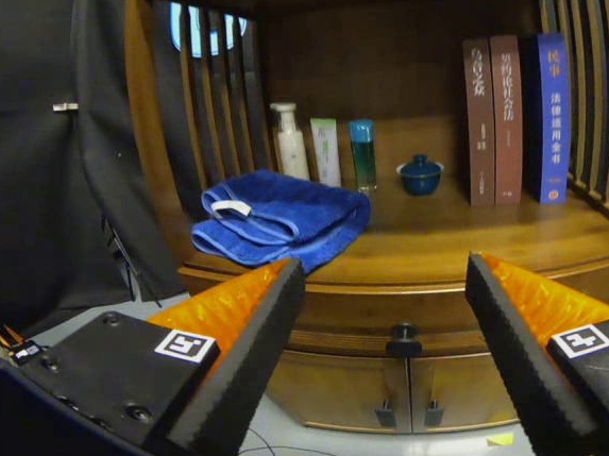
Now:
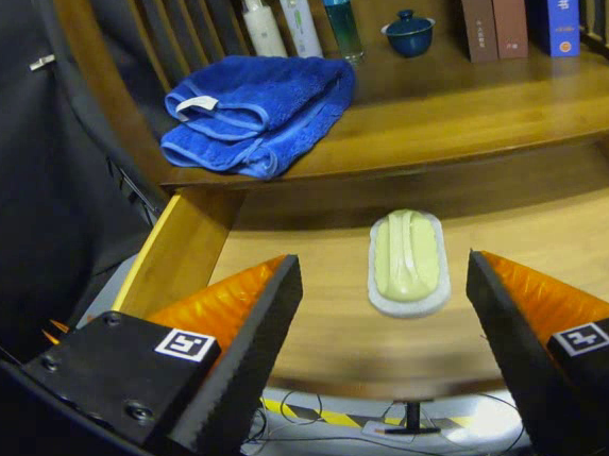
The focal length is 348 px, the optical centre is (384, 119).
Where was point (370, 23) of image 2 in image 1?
[387, 160]
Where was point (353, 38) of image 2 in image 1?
[370, 171]
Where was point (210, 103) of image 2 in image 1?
[245, 209]
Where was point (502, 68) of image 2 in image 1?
[496, 213]
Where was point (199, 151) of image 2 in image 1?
[228, 245]
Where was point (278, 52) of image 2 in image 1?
[303, 173]
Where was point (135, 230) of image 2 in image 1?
[111, 285]
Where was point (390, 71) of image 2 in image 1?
[400, 206]
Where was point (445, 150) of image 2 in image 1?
[441, 276]
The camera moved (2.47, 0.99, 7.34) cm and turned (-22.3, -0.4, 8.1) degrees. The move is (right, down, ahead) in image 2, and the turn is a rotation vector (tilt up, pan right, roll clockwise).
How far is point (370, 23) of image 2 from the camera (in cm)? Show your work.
Same point in image 1: (387, 160)
Lens distortion: too large to triangulate
Depth ~ 56.3 cm
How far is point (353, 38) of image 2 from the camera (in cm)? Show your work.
Same point in image 1: (370, 171)
Lens distortion: too large to triangulate
Depth ~ 49.3 cm
